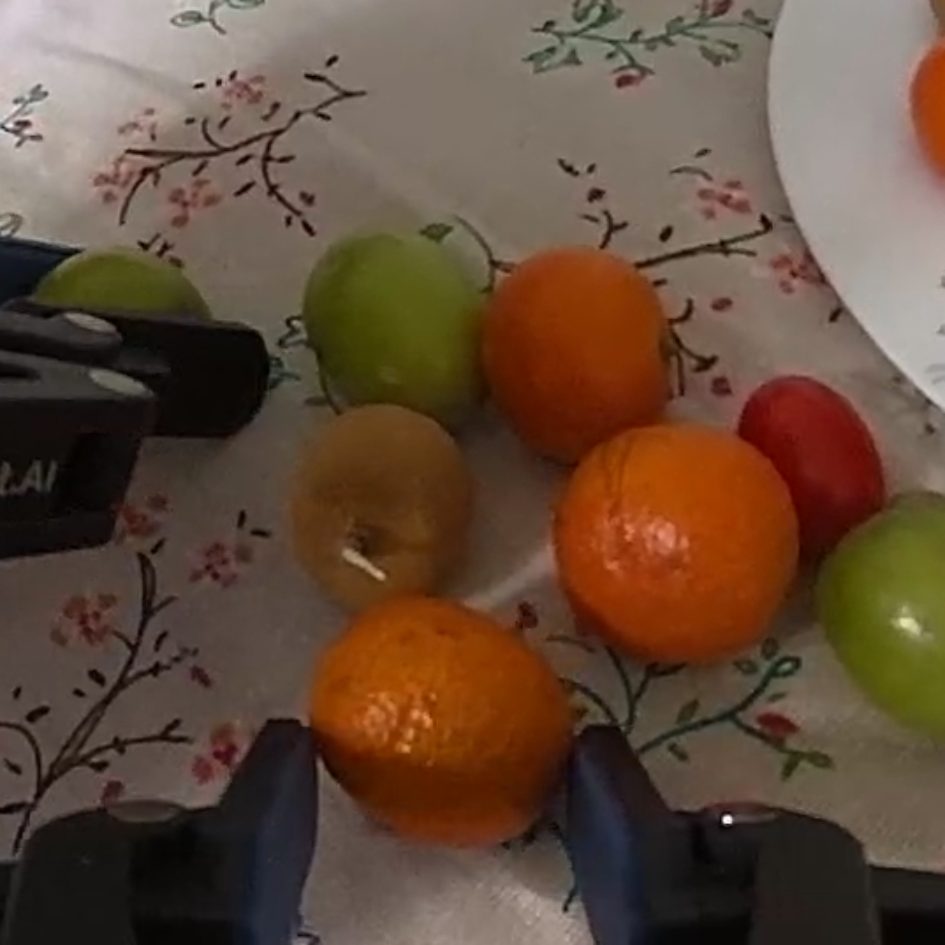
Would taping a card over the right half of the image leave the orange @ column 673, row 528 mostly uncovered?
no
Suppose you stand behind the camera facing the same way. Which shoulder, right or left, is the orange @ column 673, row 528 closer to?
right
